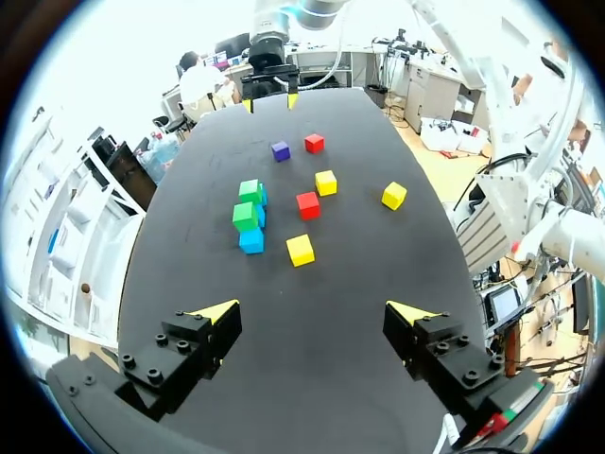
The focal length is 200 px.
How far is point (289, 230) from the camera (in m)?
0.328
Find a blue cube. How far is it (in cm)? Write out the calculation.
Position in the image: (252, 238)
Opposite edges: (239, 240), (263, 240)
Apparent size = 263 - 239 = 24 px
Real size: about 3.6 cm
Distance = focal length * real size / apparent size = 200 * 3.6 / 24 = 30.0 cm
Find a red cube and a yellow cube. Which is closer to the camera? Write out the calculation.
Red cube: pixel (309, 208), depth: about 31.3 cm
Yellow cube: pixel (299, 246), depth: about 27.6 cm
Comparison: 27.6 < 31.3
Closer to the camera: yellow cube
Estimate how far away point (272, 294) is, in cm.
27.5
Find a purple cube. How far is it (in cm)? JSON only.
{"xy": [280, 148], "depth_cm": 39.9}
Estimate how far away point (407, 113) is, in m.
1.757
